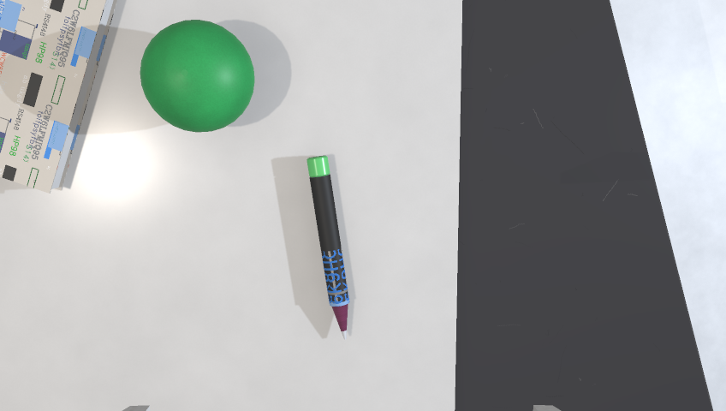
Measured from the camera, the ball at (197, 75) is 32 centimetres away.
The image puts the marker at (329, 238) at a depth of 39 centimetres.
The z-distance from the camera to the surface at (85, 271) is 40 centimetres.
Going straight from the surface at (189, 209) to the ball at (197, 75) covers 11 centimetres.
